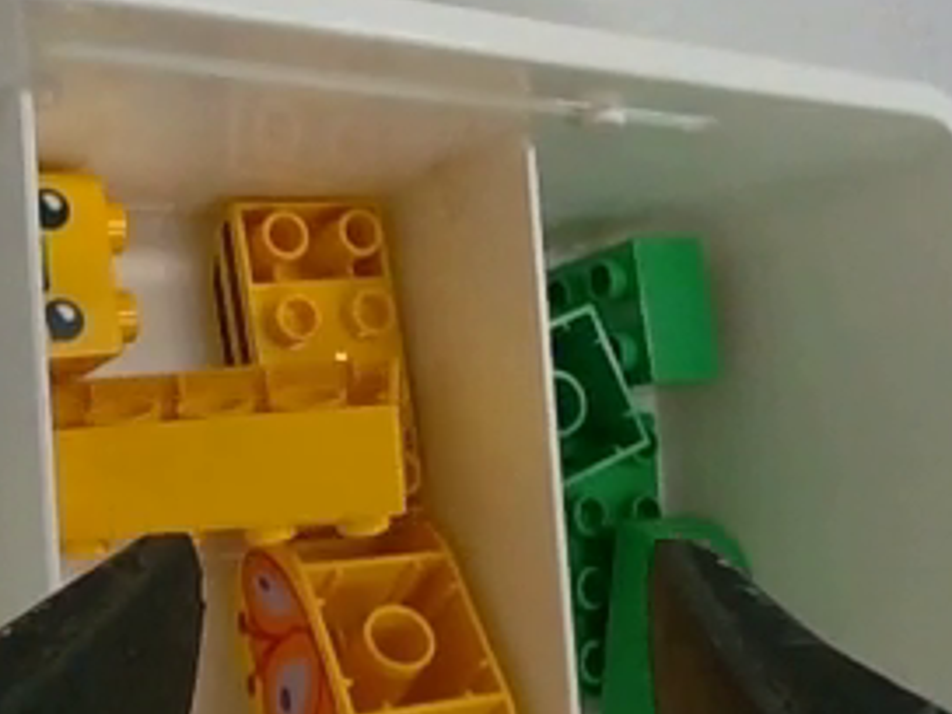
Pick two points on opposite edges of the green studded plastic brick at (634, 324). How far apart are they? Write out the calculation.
Physical size ≈ 3.0 cm
Edge pixels: (621, 244), (644, 382)
Size in pixels = sqrt((644 - 621)^2 + (382 - 244)^2) = 140 px
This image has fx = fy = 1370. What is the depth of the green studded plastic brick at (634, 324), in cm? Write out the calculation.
Distance from the camera = focal length * physical size / size in pixels = 1370 * 3.0 / 140 = 29.4 cm
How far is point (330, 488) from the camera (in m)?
0.229
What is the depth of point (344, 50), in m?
0.200
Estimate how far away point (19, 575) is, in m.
0.202
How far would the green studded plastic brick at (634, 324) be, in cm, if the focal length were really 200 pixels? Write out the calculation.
Distance from the camera = focal length * physical size / size in pixels = 200 * 3.0 / 140 = 4.3 cm
